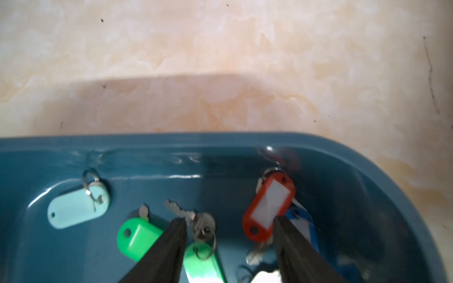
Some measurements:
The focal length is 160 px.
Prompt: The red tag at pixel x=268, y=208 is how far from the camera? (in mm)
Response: 112 millimetres.

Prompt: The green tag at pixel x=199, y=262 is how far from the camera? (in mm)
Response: 108 millimetres.

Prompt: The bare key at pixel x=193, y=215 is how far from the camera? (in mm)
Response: 117 millimetres.

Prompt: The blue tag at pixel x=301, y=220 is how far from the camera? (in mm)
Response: 109 millimetres.

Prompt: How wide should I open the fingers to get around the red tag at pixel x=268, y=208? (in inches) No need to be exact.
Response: 1 inch.

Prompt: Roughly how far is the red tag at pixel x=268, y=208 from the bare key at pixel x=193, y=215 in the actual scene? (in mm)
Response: 55 millimetres.

